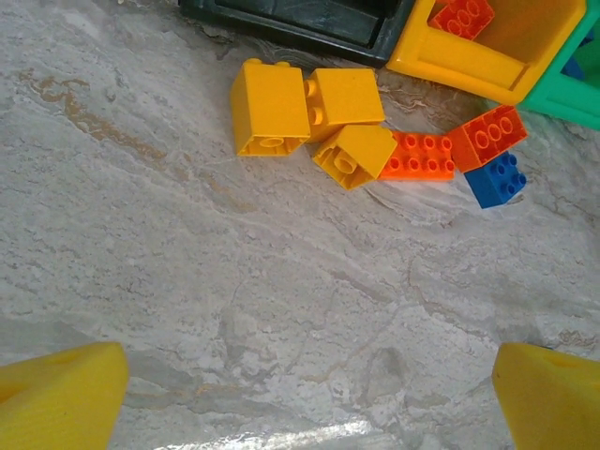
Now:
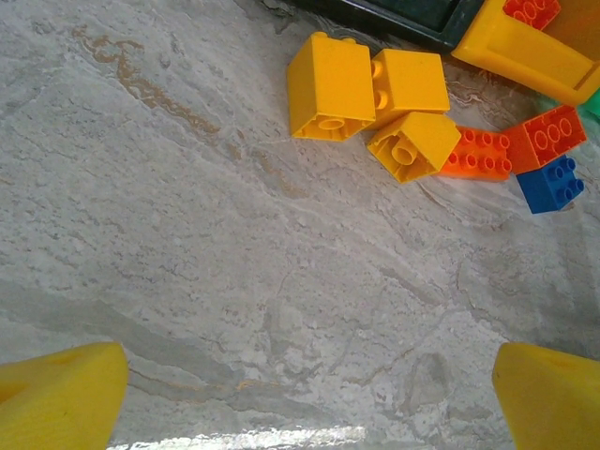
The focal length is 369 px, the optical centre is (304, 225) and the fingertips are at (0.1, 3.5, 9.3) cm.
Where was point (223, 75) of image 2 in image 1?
[168, 104]
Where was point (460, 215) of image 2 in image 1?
[409, 215]
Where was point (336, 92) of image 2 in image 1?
[270, 114]
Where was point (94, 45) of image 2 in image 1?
[41, 86]
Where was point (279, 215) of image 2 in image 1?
[229, 229]
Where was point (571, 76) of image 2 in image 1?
[504, 78]
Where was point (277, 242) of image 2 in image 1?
[228, 255]
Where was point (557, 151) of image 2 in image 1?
[499, 148]
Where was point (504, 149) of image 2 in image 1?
[447, 150]
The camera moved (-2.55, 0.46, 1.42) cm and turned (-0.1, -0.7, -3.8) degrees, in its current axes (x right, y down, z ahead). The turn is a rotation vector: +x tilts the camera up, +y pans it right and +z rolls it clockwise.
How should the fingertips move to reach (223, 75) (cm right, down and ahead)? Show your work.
In image 1: (168, 104)
Lens distortion: small
Corrected for the turn = (168, 104) rotated by (0.1, 0.7, 3.8) degrees = (181, 95)
Disparity in x = 181 - 223 = -42 px
Pixels from centre = 181 - 304 = -123 px
Depth = (focal length * move right - pixels from centre * move ahead) / disparity = (369 * (-2.55) - (-123) * 1.42) / (-42) = (-940.95 - (-174.66)) / (-42) = -766.29 / (-42) = 18.2 cm
Right of the camera = (x - centre x) * depth / focal length = (223 - 304) * 18.2 / 369 = -4.0 cm
Down from the camera = (y - centre y) * depth / focal length = (75 - 225) * 18.2 / 369 = -7.4 cm
From the fingertips = (right, down, depth) - fingertips = (-4.0, -7.4, 18.2) - (0.1, 3.5, 9.3) = (-4.1, -10.9, 8.9) cm
Would closing now pinch that exact spot? no
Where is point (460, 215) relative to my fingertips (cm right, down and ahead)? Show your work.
In image 1: (409, 215)
Lens distortion: small
Corrected for the turn = (409, 215) rotated by (0.1, 0.7, 3.8) degrees = (414, 221)
Disparity in x = 414 - 460 = -46 px
Pixels from centre = 414 - 304 = 110 px
Depth = (focal length * move right - pixels from centre * move ahead) / disparity = (369 * (-2.55) - 110 * 1.42) / (-46) = (-940.95 - 156.2) / (-46) = -1097.15 / (-46) = 23.9 cm
Right of the camera = (x - centre x) * depth / focal length = (460 - 304) * 23.9 / 369 = 10.1 cm
Down from the camera = (y - centre y) * depth / focal length = (215 - 225) * 23.9 / 369 = -0.6 cm
From the fingertips = (right, down, depth) - fingertips = (10.1, -0.6, 23.9) - (0.1, 3.5, 9.3) = (10.0, -4.1, 14.6) cm
Would closing now pinch that exact spot? no
